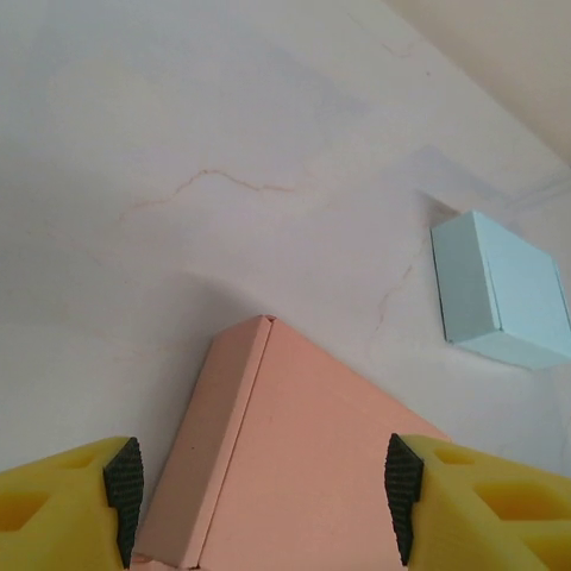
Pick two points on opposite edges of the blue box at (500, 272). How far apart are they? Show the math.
True span ≈ 13.4 cm
Opposite edges: (491, 217), (515, 365)
Apparent span = √((515 - 491)² + (365 - 217)²) = 150 px
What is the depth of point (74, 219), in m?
0.208
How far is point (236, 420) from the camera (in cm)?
18.1
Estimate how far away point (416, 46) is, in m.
0.500
